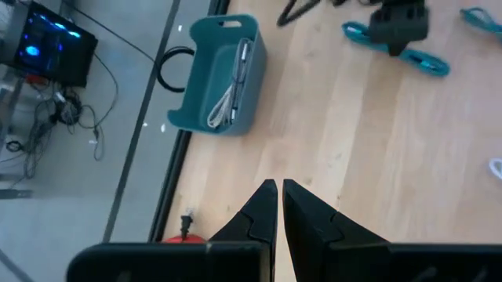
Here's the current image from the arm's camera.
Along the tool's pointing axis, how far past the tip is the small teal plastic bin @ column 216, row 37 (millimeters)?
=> Roughly 427mm
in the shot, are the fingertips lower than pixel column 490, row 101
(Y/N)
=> Y
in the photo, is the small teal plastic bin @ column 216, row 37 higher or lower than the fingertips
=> Higher
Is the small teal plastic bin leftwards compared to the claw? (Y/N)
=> Y
